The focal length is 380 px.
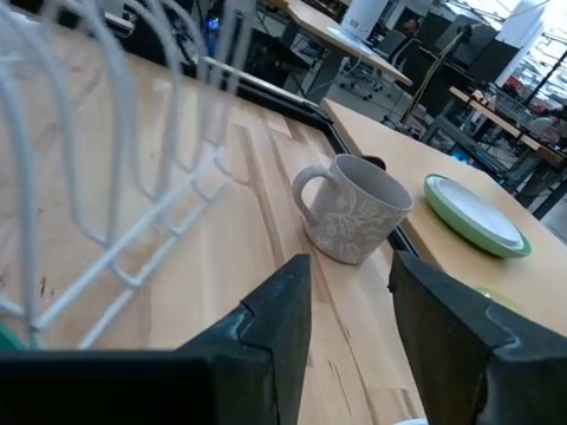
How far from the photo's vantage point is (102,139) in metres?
0.419

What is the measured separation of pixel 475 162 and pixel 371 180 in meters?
2.941

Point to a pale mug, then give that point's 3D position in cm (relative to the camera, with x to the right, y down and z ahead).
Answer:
(347, 213), at (6.9, 0.1, 40.0)

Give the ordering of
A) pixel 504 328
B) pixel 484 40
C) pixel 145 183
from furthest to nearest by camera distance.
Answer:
pixel 484 40 > pixel 145 183 > pixel 504 328

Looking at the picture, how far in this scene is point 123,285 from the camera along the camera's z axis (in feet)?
0.932

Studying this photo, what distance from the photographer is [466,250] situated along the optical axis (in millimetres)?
651

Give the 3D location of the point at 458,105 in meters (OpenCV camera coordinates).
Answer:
(1.675, -1.019, 3.514)

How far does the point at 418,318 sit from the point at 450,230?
671 mm

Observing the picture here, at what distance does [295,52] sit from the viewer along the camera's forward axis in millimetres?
3172

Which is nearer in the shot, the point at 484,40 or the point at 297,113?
the point at 297,113

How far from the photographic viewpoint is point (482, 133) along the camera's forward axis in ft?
11.230

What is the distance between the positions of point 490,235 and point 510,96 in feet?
10.560

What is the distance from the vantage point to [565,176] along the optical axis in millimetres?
2956

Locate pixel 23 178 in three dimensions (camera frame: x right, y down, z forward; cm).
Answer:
(-21.1, -2.7, 32.6)

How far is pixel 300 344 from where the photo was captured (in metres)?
0.086

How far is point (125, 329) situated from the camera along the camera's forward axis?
10.11 inches

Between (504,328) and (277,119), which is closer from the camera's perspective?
(504,328)

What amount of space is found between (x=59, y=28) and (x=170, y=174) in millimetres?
381
